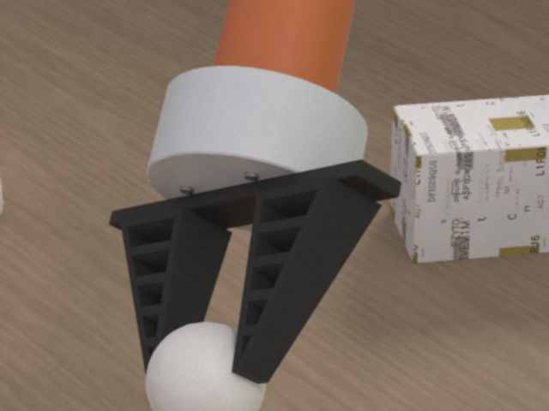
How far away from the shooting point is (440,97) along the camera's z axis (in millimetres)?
1342

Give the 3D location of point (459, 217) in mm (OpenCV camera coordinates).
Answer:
(107, 7, 1129)

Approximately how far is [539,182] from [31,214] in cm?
31.1

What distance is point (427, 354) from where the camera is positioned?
1053mm

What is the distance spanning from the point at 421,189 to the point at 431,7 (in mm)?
395

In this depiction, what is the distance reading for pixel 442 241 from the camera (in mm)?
1135

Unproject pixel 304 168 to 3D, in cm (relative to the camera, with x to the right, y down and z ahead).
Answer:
(1.0, -1.2, 64.1)

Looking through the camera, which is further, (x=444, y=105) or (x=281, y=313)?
(x=444, y=105)

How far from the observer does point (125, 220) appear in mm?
699

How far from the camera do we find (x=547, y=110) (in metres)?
1.156

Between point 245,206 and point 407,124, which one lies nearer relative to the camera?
point 245,206

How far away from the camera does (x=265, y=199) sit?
2.106 feet

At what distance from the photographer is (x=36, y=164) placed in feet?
4.111

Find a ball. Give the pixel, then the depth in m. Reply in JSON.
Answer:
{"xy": [199, 372], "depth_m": 0.628}

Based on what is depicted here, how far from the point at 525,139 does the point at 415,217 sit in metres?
0.078

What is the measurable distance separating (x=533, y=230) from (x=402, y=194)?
0.080m

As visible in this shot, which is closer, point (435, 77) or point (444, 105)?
point (444, 105)

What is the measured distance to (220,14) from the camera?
147.1 cm
